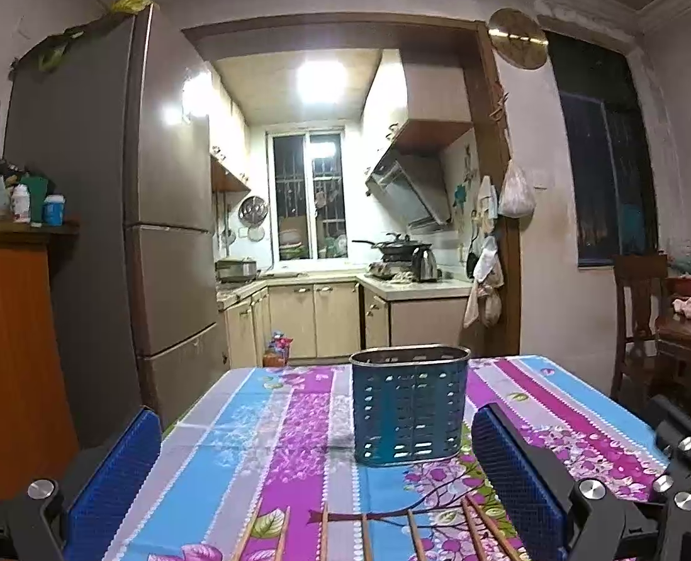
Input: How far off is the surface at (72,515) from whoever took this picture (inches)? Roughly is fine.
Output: 2 in
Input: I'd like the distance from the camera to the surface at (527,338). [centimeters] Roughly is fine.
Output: 167 cm
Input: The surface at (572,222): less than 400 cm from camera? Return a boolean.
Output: True
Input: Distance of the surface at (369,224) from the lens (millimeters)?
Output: 3805 mm
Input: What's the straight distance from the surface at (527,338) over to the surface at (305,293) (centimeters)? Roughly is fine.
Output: 206 cm
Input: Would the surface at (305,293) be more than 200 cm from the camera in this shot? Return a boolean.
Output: True
